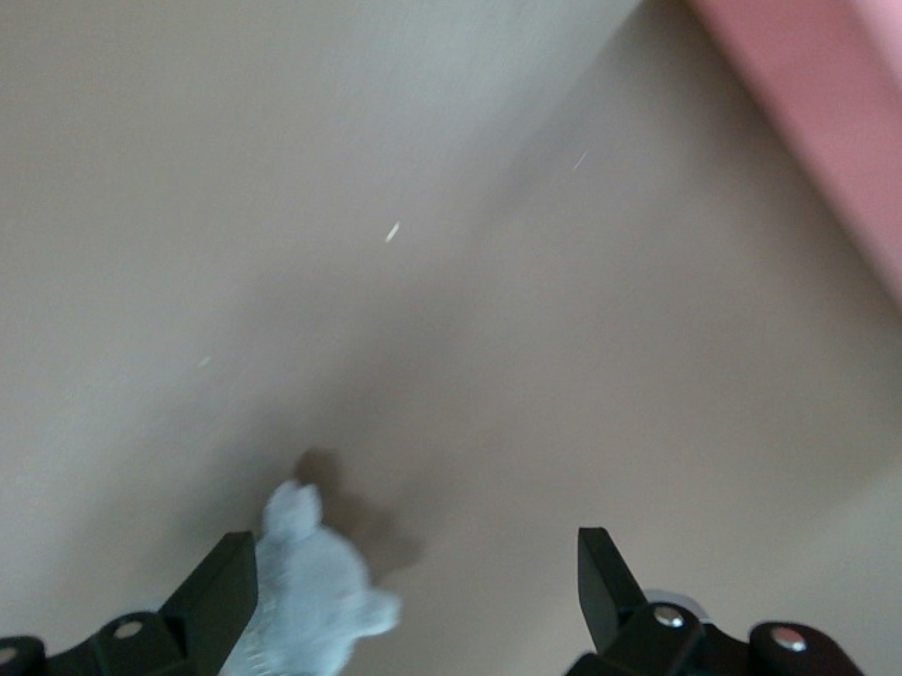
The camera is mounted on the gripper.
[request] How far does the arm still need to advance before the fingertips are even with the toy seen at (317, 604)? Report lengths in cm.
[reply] 14.4 centimetres forward.
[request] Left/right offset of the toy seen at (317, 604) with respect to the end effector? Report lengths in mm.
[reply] Best guess: 68 millimetres left.
